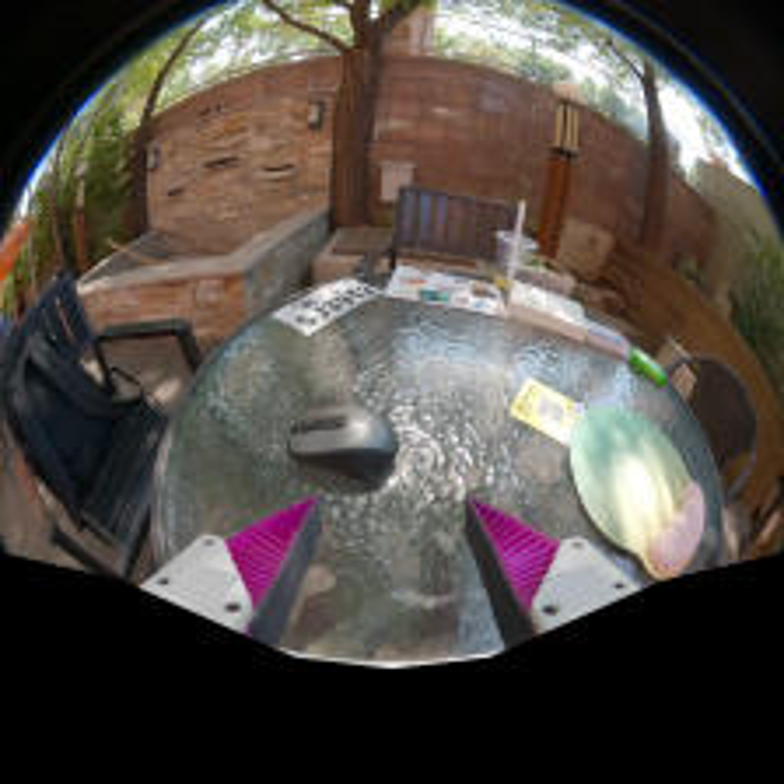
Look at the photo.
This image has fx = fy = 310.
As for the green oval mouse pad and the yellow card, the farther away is the yellow card.
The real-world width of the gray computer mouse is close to two inches.
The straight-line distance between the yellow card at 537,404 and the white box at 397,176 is one hundred twenty-one inches.
